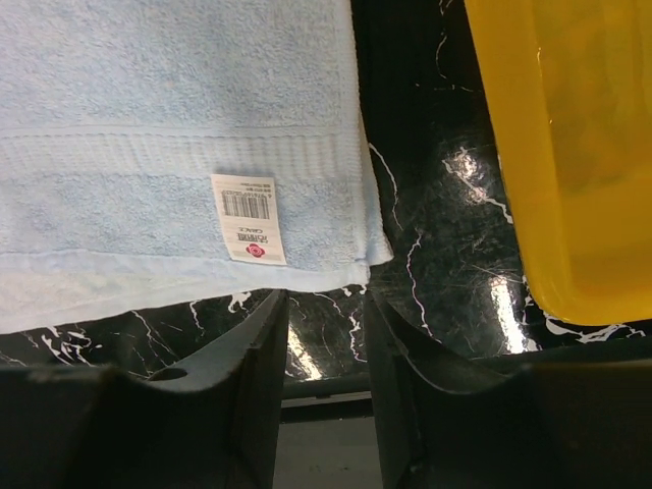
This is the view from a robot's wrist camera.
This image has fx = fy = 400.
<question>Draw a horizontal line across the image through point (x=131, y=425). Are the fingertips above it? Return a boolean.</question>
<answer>True.</answer>
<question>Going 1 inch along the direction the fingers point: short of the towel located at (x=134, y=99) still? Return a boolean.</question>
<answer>true</answer>
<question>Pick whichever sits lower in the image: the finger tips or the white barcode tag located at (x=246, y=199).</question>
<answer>In the image, the finger tips appear lower than the white barcode tag located at (x=246, y=199).</answer>
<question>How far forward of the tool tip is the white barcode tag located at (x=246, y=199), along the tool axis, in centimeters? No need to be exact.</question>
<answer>6 centimeters ahead.</answer>
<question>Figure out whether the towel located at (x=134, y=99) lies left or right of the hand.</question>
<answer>That's left.</answer>
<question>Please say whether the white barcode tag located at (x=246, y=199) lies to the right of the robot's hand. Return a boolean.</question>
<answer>false</answer>
